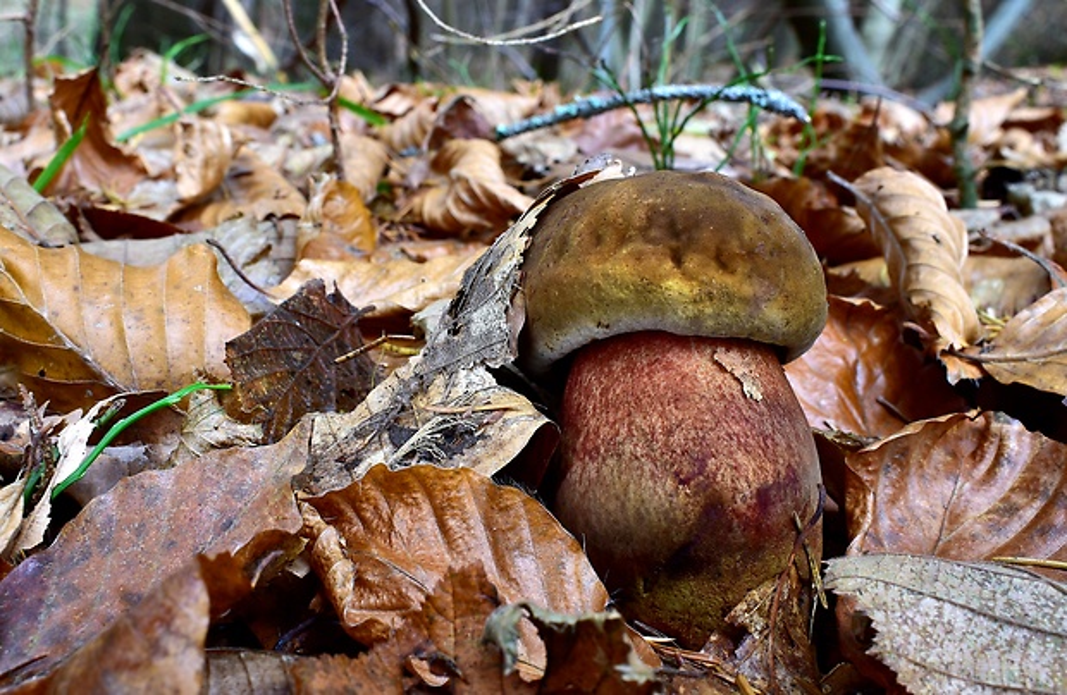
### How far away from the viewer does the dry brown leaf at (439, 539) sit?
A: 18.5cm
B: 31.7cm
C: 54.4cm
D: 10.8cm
A: 18.5cm

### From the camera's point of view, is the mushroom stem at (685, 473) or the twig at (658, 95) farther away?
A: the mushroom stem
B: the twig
B: the twig

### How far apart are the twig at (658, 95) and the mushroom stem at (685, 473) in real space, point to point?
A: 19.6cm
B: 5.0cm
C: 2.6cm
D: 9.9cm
A: 19.6cm

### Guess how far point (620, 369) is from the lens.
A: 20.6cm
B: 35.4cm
A: 20.6cm

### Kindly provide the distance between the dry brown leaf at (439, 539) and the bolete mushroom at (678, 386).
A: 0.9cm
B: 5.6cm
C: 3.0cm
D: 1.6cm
B: 5.6cm

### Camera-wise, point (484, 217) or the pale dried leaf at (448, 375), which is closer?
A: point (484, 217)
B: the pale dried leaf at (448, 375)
B: the pale dried leaf at (448, 375)

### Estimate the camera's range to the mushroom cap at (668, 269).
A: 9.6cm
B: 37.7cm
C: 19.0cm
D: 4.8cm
C: 19.0cm

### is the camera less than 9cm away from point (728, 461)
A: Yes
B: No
B: No

